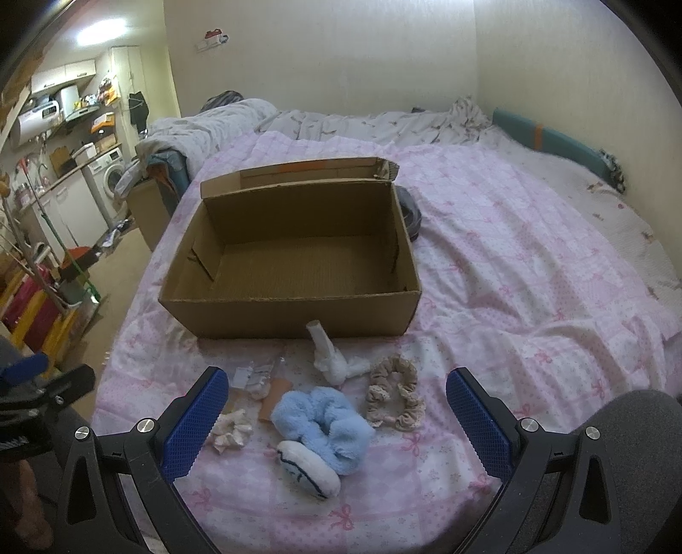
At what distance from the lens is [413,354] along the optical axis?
274 mm

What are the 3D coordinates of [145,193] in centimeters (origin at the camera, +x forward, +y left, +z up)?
(73.4, 72.7, 38.4)

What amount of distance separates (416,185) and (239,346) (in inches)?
20.48

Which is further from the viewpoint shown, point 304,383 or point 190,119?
point 190,119

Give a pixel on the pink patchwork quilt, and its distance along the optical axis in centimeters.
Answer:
(512, 264), 34.7 centimeters

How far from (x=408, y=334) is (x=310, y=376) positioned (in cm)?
12.7

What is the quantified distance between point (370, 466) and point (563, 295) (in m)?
0.343

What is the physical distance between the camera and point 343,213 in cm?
37.3

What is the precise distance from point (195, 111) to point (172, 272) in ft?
5.827

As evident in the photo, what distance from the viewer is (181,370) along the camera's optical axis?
0.276 meters

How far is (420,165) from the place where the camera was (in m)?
0.688

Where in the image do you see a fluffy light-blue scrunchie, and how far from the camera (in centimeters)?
[324,422], 21.6 centimeters

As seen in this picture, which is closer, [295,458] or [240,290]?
[295,458]

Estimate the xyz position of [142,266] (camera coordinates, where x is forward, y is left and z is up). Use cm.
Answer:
(134.2, 127.2, 18.6)

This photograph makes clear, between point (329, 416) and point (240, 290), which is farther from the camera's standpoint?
point (240, 290)

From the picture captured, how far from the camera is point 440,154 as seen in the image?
30.27 inches

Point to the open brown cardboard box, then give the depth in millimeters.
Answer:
[290, 260], 392 millimeters

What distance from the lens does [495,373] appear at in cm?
23.7

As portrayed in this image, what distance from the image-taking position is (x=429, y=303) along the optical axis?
1.113 feet

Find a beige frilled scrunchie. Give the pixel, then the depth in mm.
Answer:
(394, 394), 243 mm

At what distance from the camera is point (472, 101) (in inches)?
46.38

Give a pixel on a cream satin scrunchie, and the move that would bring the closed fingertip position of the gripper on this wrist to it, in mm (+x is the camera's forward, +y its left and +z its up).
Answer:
(230,431), offset (95, 111, -101)
